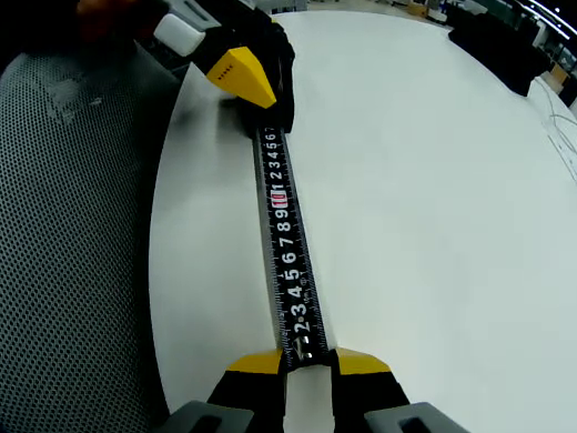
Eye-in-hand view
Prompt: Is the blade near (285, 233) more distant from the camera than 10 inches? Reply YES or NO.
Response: NO

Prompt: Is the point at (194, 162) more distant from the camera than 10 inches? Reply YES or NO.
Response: NO

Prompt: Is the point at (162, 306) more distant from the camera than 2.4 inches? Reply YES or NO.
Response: YES

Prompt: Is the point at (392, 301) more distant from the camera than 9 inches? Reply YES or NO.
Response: NO

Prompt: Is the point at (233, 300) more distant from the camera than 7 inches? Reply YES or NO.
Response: NO

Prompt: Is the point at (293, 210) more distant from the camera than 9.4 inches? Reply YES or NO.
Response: NO

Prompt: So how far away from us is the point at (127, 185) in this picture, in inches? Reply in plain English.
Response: The distance from the camera to the point at (127, 185) comes out to 6.8 inches.

